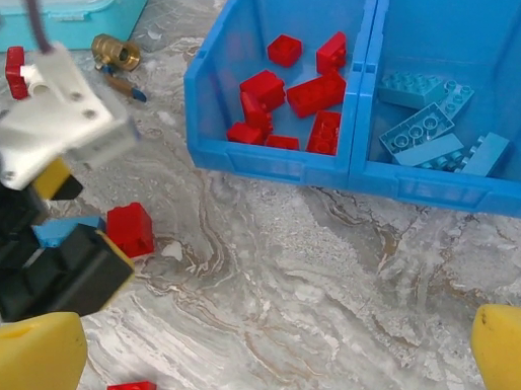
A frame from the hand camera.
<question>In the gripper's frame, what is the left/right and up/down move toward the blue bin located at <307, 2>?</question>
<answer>right by 4.0 centimeters / up by 6.1 centimeters</answer>
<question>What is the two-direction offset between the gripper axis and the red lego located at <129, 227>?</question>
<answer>left by 13.1 centimeters / down by 12.1 centimeters</answer>
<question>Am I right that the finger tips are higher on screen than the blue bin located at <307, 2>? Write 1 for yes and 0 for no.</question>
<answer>0</answer>
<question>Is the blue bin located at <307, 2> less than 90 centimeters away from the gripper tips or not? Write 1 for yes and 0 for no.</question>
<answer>1</answer>
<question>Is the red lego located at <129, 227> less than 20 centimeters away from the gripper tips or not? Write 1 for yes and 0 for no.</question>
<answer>0</answer>
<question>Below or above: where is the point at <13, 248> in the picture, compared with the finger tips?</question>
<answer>above</answer>
